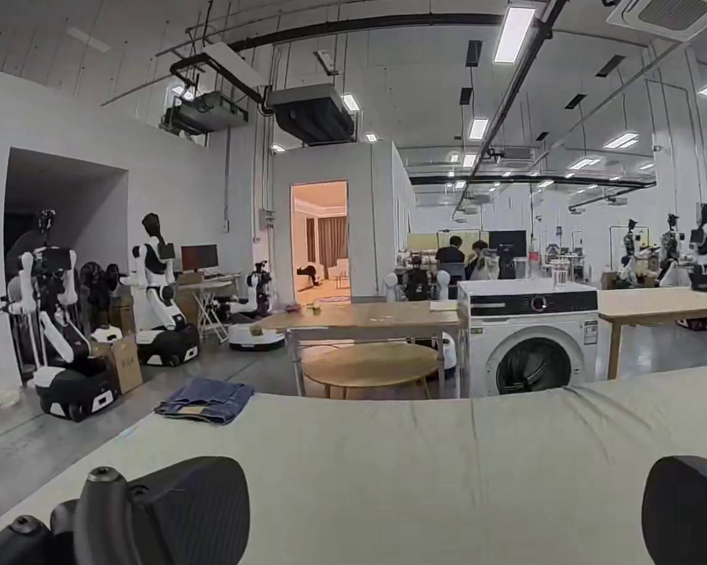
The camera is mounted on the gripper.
Prompt: how far away is point x=411, y=333 from the camera in this shot
In metres, please.
Response: Roughly 1.52 m.

Prompt: How far away from the viewer does point x=169, y=317 sit in metres?
Response: Roughly 3.42 m.

Prompt: What is the true 3D distance from point x=369, y=322 to point x=169, y=317 in metres?
Response: Roughly 2.73 m.

